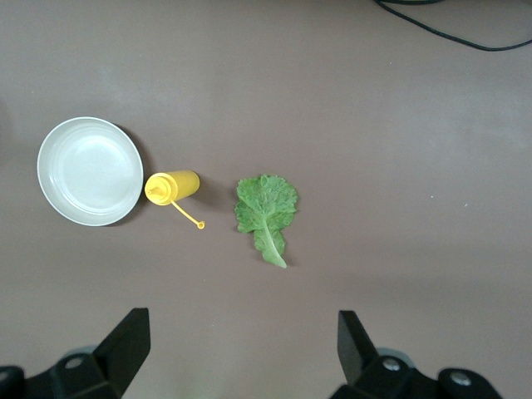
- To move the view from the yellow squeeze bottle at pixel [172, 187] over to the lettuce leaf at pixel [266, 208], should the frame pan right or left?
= right
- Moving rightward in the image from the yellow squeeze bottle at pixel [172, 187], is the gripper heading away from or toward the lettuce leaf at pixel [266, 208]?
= toward
